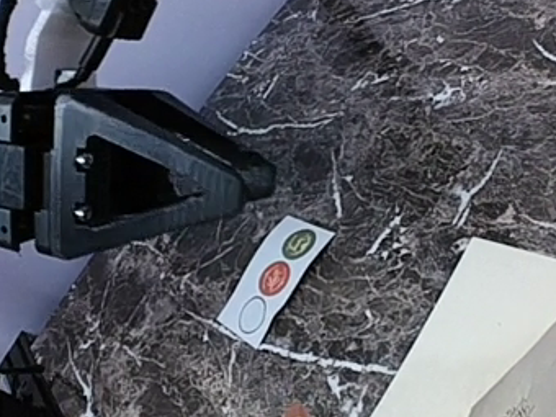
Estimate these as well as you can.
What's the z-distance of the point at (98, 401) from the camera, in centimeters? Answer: 52.7
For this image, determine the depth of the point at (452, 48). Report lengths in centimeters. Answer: 50.2
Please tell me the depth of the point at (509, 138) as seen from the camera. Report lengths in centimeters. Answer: 39.8
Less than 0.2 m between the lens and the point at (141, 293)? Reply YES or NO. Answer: NO
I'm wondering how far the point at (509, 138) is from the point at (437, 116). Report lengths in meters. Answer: 0.079
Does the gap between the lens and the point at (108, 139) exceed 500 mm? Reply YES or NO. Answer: NO
